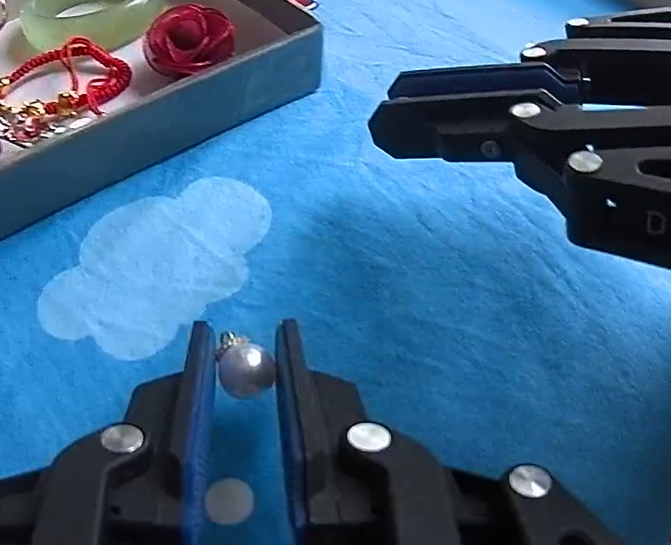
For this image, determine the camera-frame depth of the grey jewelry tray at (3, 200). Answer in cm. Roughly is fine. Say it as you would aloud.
fourteen centimetres

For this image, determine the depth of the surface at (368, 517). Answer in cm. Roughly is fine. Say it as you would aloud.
seven centimetres

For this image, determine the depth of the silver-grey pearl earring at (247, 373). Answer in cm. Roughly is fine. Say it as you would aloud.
eleven centimetres

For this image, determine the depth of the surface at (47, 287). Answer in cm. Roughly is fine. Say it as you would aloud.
fifteen centimetres

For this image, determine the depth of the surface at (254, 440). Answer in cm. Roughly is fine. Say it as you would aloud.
thirteen centimetres

